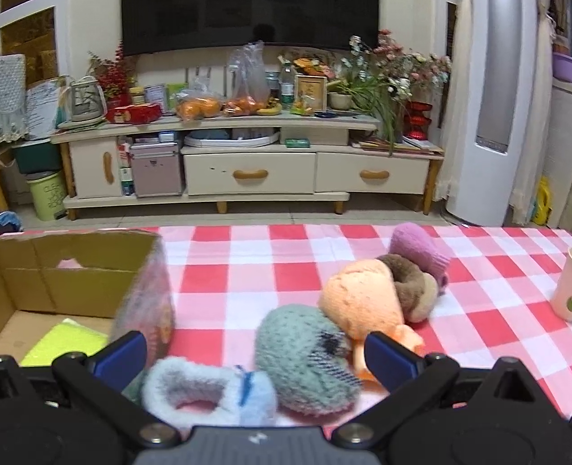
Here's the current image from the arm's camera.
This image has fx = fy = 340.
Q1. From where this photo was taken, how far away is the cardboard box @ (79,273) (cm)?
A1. 26.9cm

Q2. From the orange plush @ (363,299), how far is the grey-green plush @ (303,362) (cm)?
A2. 6.7cm

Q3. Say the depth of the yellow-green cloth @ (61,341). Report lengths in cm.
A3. 24.1cm

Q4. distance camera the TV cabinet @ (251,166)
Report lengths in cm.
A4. 130.7cm

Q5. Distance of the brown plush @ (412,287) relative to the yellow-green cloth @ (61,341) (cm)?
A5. 32.9cm

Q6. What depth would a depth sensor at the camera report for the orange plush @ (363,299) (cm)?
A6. 24.7cm

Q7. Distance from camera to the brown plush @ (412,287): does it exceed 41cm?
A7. nope

